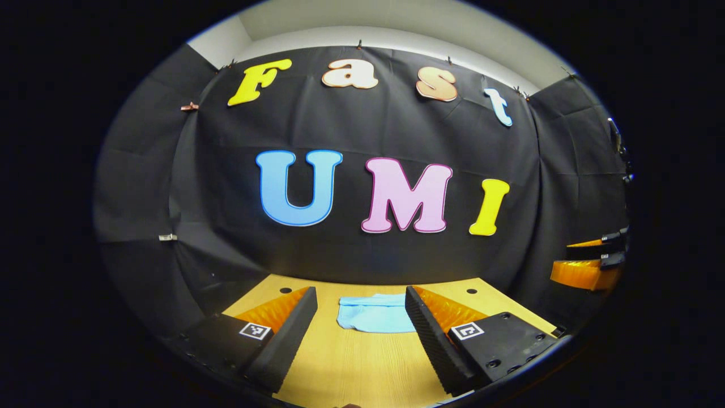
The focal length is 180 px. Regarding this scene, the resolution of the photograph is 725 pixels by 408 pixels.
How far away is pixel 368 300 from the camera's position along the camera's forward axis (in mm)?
655

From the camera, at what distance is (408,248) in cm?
73.5

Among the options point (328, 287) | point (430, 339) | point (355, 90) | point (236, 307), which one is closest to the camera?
point (430, 339)

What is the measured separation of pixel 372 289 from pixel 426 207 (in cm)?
47.8

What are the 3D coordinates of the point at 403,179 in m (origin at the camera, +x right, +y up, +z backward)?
(0.137, 0.122, -0.664)

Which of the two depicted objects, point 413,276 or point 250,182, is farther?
point 413,276

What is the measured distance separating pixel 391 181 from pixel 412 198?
4.23 inches

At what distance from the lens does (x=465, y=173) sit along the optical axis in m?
0.678

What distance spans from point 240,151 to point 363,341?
0.882 metres

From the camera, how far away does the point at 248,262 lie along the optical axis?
711 mm

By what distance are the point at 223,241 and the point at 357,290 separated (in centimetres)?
67.7

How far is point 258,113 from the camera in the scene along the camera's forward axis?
0.565 metres

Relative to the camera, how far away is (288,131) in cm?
60.2

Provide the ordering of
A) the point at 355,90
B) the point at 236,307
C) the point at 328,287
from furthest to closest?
the point at 328,287 > the point at 355,90 > the point at 236,307

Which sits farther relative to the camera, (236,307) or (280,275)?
(280,275)

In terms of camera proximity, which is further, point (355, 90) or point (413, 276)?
point (413, 276)

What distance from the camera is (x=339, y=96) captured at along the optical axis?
0.605 m

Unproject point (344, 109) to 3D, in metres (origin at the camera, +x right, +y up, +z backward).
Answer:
(-0.088, 0.440, -0.616)

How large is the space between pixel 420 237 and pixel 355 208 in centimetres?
30.1

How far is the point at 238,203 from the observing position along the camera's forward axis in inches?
24.47

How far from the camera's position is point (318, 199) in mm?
648

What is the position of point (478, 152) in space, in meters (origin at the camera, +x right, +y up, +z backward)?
(0.495, 0.281, -0.660)

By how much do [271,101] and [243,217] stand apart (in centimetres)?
56.8
